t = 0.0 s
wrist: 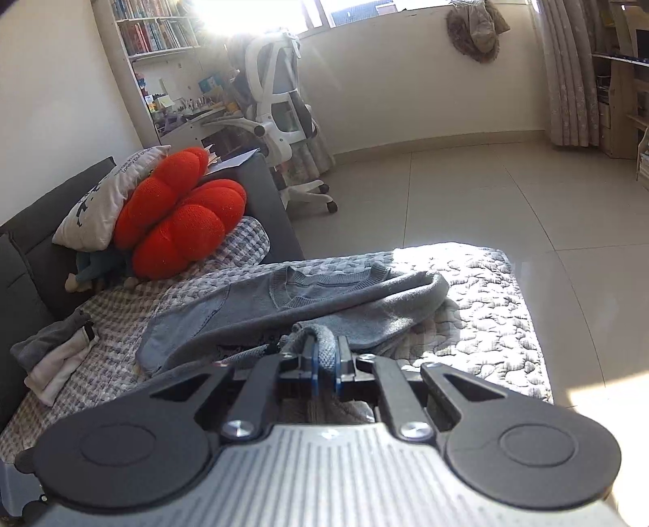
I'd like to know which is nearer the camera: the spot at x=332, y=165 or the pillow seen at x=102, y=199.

The pillow seen at x=102, y=199.

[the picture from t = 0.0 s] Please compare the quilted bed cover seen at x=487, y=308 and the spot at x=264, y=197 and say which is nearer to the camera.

The quilted bed cover seen at x=487, y=308.

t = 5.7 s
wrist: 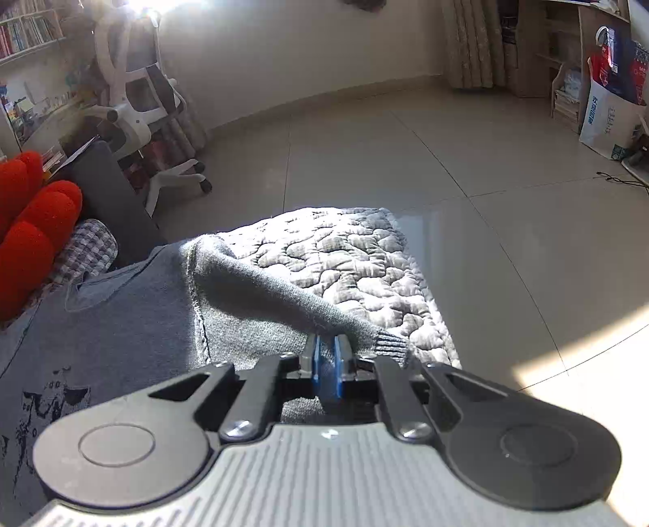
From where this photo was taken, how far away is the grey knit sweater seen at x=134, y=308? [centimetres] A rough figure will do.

23 centimetres.

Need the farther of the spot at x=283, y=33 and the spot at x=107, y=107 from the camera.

The spot at x=283, y=33.

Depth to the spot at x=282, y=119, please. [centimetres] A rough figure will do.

181 centimetres.

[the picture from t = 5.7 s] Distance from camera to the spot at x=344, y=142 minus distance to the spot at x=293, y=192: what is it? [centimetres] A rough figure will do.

21 centimetres.

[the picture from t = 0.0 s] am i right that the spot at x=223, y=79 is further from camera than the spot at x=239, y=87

Yes.

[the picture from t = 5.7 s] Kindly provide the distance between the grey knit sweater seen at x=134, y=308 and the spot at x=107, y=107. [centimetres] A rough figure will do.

108 centimetres.

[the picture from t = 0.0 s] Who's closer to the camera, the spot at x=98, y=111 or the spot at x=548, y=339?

The spot at x=548, y=339.

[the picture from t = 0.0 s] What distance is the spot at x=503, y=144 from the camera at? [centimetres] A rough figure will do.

175 centimetres.

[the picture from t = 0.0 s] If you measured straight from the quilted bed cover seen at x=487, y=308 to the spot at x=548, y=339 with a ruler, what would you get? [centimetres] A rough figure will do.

53 centimetres.

